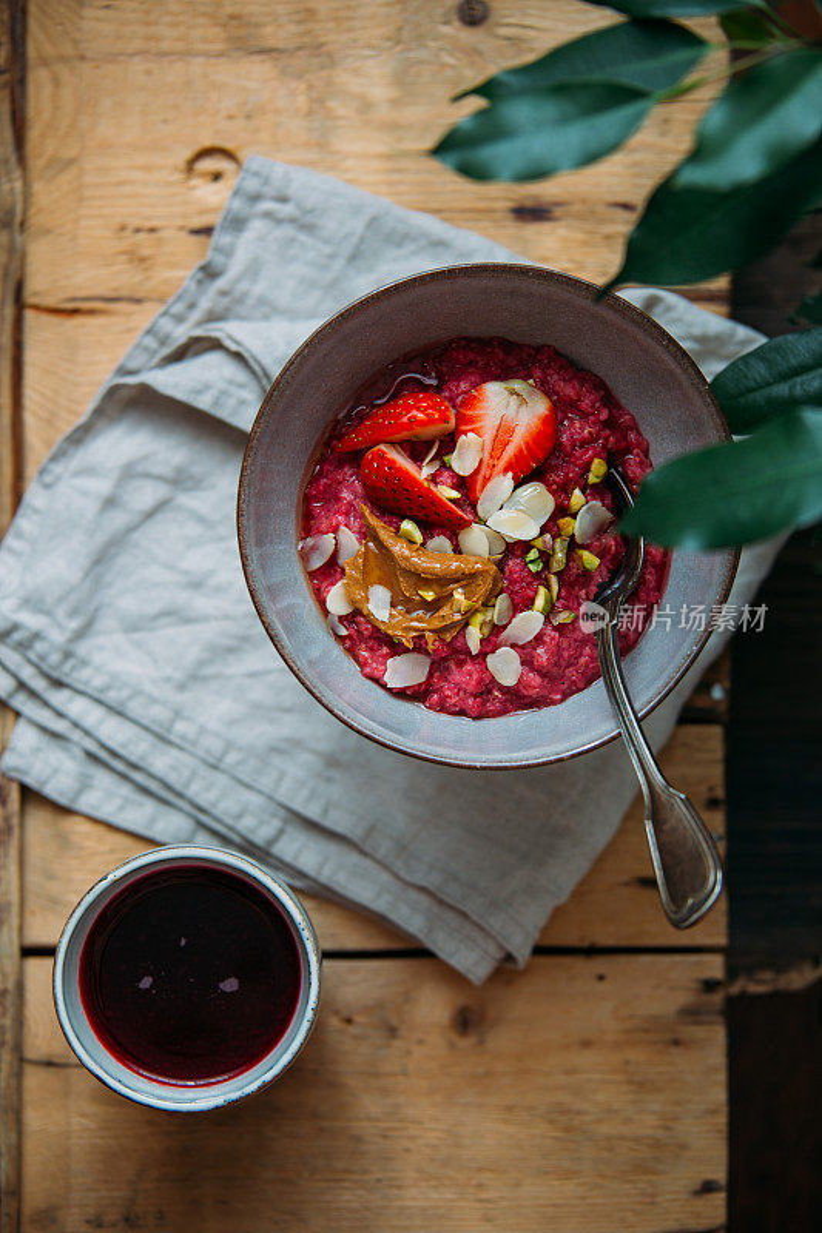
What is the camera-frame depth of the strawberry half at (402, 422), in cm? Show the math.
Opposite edges: (338, 442), (454, 423)
True size parallel to the image plane ≈ 3.8 cm
Size in the image = √((454 - 338)² + (442 - 423)²) = 118 px
Focal length ≈ 1770 px
Distance from the camera = focal length × true size / size in the image = 1770 × 3.8 / 118 = 57.0 cm
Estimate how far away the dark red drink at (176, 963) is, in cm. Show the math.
Opposite edges: (79, 976), (300, 976)
True size parallel to the image plane ≈ 7.3 cm
Size in the image = 300 - 79 = 221 px
Distance from the camera = focal length × true size / size in the image = 1770 × 7.3 / 221 = 58.5 cm
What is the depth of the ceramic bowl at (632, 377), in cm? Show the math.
Opposite edges: (239, 554), (741, 557)
True size parallel to the image plane ≈ 16.0 cm
Size in the image = √((741 - 239)² + (557 - 554)²) = 502 px
Distance from the camera = focal length × true size / size in the image = 1770 × 16.0 / 502 = 56.4 cm
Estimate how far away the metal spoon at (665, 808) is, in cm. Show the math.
Opposite edges: (607, 475), (712, 908)
True size parallel to the image plane ≈ 13.8 cm
Size in the image = √((712 - 607)² + (908 - 475)²) = 446 px
Distance from the camera = focal length × true size / size in the image = 1770 × 13.8 / 446 = 54.8 cm
